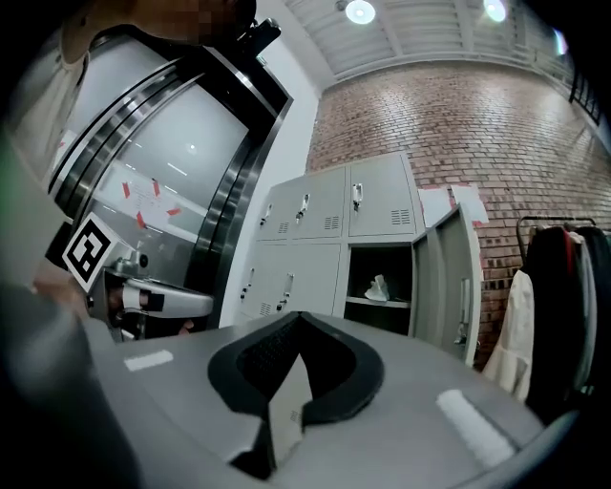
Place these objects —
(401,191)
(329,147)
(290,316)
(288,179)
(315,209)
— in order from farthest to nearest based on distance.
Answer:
(329,147) > (288,179) > (315,209) > (401,191) > (290,316)

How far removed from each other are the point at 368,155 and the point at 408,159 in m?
0.755

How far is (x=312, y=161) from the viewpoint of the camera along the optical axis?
1518 mm

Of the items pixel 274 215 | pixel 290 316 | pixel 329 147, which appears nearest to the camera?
pixel 290 316

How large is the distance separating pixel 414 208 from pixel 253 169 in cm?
99.0

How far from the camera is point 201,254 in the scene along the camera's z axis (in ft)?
2.629

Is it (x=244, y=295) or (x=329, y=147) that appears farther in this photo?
(x=329, y=147)

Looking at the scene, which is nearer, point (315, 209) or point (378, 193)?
point (378, 193)

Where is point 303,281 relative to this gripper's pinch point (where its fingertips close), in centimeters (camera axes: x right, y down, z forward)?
(-0.3, 11.6, 51.6)

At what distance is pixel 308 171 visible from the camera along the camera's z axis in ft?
4.880

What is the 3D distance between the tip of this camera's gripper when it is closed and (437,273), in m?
0.381

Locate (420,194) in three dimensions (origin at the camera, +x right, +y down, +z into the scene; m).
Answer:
(0.816, -0.344, 0.834)

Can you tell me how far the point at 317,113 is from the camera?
1978mm

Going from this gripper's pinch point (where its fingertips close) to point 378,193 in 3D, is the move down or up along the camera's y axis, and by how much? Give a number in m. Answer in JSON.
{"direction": "up", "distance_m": 0.268}

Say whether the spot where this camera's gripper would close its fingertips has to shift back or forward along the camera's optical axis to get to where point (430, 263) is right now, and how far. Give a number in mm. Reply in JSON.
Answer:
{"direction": "forward", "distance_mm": 215}

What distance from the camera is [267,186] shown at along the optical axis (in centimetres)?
104.4

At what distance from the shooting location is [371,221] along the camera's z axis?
550 millimetres

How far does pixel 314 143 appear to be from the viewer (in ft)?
5.369

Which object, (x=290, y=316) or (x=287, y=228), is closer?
(x=290, y=316)

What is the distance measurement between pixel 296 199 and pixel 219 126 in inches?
36.14

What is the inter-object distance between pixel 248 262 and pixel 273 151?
93.9 centimetres

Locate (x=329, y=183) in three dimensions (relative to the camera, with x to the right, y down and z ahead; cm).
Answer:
(13.1, -31.6, 73.3)

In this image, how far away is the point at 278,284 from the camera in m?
0.686

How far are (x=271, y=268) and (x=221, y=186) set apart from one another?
0.720 meters

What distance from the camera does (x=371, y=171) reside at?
62.3 cm

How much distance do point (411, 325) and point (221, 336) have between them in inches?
20.67

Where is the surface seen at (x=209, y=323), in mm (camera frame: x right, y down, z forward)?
(-520, 437, 639)
